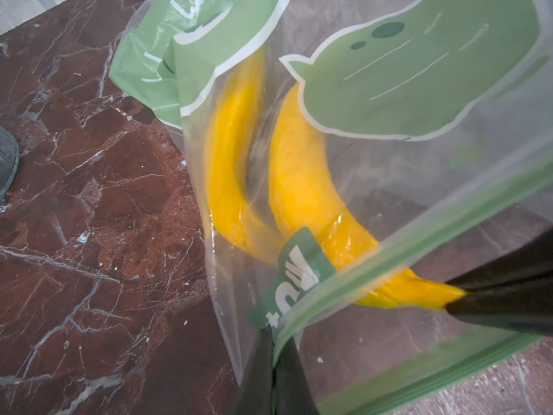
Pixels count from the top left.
> Guess how far the spot at <3, 29> is from the lens. In inches, please. Number only.
13.3
> Say the depth of the spot at <56, 29>. In inches, please. Number only.
12.4
> The spot at <214, 310> and the spot at <260, 348>: which one is nearer to the camera?
spot at <260, 348>
> Would you say the spot at <20, 186> sits under 20 inches away from the camera? (yes/no)
Yes
> Estimate how far from the lens the spot at <209, 238> is. In inches, please. Number only.
7.4
